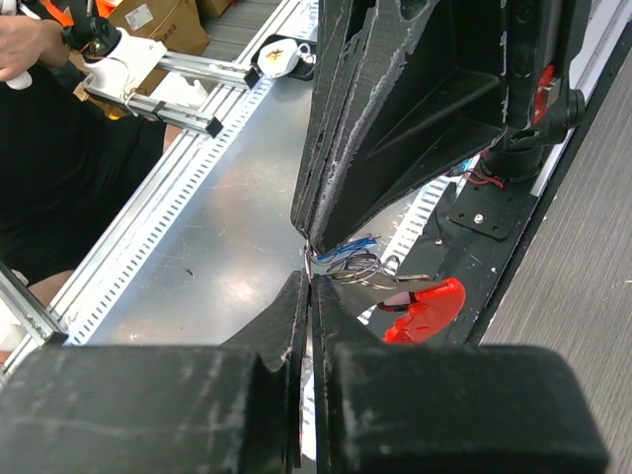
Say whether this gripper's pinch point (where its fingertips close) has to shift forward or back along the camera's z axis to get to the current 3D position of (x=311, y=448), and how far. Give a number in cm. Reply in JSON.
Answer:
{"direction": "forward", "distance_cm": 25.9}

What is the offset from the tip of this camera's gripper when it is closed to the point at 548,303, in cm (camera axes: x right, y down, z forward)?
(23.9, 5.1, 24.3)

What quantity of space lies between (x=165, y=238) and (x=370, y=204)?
550mm

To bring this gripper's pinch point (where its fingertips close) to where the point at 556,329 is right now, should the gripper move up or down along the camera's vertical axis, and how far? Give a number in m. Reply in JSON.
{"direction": "down", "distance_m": 0.074}

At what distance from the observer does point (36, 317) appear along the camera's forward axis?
1.990ft

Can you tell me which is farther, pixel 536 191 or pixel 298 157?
pixel 298 157

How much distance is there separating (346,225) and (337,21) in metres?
0.063

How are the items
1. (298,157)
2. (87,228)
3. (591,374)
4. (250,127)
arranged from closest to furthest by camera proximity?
1. (591,374)
2. (298,157)
3. (250,127)
4. (87,228)

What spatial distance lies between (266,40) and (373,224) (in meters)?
0.452

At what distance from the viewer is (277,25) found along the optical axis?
0.761m

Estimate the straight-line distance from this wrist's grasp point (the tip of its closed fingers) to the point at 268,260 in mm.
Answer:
389

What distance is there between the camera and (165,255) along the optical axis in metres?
0.603

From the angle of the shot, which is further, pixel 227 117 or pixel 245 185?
pixel 227 117

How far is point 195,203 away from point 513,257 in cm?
46.9

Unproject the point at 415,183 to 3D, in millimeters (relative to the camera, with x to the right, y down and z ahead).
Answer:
(35, -19, 138)

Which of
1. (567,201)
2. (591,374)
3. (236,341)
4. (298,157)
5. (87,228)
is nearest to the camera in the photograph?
(236,341)

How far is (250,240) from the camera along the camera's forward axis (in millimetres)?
557

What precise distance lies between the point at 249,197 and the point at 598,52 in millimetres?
506

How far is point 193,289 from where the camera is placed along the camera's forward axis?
556mm

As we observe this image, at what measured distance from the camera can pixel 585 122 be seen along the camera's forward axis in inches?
18.08

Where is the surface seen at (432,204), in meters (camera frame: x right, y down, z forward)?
(0.142, -0.039, 0.480)

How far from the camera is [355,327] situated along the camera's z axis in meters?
0.091

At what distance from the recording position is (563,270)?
15.76 inches

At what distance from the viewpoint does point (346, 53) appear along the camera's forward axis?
11.2 cm

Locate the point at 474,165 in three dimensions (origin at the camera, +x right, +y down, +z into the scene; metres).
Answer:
(0.196, -0.089, 0.480)

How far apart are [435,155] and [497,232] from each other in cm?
33.4

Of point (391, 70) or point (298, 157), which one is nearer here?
point (391, 70)
